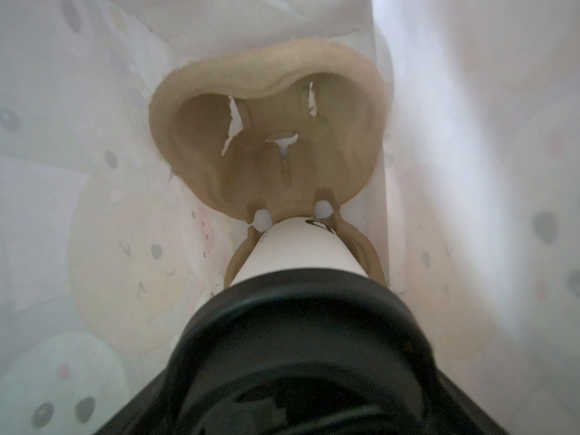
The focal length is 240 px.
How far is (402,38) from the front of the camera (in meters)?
0.155

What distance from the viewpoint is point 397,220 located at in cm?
18.5

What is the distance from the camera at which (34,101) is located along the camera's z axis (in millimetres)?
183

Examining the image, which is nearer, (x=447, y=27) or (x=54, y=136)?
(x=447, y=27)

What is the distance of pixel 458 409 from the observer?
6.3 centimetres

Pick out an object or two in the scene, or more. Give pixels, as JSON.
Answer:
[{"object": "takeout coffee", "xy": [298, 252]}, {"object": "brown pulp carrier", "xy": [271, 124]}, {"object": "black lid", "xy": [298, 331]}]

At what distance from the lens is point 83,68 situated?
0.574 feet

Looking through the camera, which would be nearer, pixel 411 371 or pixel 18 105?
pixel 411 371

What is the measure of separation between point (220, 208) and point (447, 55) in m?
0.176

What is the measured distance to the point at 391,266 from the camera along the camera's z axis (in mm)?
195

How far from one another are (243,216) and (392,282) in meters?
0.132

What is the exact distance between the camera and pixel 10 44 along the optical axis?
17.5 cm

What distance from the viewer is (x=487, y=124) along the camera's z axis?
6.45 inches

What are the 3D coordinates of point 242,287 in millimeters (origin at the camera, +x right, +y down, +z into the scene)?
(-13, 18, 66)

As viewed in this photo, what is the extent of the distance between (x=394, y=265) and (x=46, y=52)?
0.931ft

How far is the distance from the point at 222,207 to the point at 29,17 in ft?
0.538

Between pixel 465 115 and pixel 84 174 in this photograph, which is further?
pixel 84 174

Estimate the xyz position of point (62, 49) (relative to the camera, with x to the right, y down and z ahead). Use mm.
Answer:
(-149, -104, 173)
